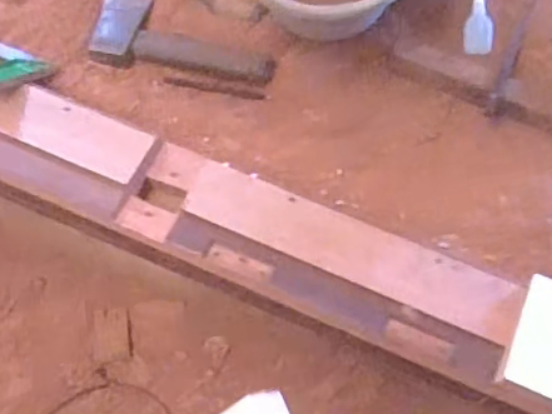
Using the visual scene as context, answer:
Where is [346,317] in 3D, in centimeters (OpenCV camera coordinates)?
(7.7, 12.1, 78.5)

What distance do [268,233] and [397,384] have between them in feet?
2.569

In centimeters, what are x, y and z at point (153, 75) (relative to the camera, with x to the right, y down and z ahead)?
(-16.2, -17.4, 94.0)

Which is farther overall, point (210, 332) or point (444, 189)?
point (210, 332)

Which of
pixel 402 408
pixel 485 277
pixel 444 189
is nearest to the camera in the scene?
pixel 485 277

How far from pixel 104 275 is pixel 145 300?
0.379ft

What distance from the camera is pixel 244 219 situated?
2.643 feet

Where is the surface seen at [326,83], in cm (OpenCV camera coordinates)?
(6.5, -16.1, 91.6)

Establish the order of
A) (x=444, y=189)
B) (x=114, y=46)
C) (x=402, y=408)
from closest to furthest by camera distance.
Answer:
1. (x=444, y=189)
2. (x=114, y=46)
3. (x=402, y=408)

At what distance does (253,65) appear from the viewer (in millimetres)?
925

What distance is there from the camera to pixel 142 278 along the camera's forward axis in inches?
64.04

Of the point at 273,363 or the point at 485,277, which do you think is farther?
the point at 273,363

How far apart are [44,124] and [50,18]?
195mm

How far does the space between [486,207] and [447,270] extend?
5.00 inches

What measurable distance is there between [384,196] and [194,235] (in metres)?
0.239

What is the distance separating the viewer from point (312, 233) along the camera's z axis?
813 millimetres

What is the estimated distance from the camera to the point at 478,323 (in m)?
0.738

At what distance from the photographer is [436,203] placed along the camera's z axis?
87.0 cm

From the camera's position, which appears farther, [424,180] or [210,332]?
[210,332]

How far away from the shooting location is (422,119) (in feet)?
2.924

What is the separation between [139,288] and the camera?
1623mm

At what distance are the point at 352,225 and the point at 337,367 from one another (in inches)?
29.35

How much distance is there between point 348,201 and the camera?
0.872 m
